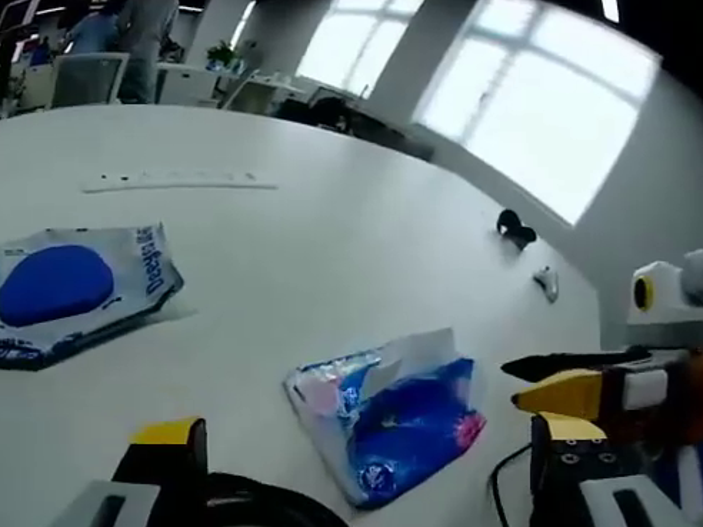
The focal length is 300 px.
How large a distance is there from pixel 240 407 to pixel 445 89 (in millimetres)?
2996

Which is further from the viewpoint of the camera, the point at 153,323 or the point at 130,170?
the point at 130,170

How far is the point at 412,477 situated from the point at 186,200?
362 millimetres

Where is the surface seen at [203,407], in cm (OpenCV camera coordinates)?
(-8.9, 8.3, 15.0)

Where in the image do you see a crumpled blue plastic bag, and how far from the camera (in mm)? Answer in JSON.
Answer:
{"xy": [390, 413], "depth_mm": 181}

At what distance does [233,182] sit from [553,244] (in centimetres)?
226.9

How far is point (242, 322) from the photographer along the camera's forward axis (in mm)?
218

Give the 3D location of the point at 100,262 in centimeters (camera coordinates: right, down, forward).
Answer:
(-20.0, -0.8, 18.1)

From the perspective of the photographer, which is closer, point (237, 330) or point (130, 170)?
point (237, 330)

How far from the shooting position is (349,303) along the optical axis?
29.2cm

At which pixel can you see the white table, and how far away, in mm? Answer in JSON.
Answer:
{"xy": [302, 256], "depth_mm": 326}

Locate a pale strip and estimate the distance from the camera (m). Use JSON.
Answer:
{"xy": [166, 182], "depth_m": 0.339}

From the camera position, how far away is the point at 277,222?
36.4cm

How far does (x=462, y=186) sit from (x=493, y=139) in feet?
3.984

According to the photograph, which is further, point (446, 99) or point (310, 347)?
point (446, 99)

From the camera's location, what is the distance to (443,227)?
25.41 inches

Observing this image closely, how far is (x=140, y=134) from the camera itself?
0.445 metres

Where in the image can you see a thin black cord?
(496, 492)

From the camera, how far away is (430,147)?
99.59 inches

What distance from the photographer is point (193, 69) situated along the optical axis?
211.6 centimetres

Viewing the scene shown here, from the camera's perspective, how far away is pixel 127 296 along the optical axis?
0.573 ft
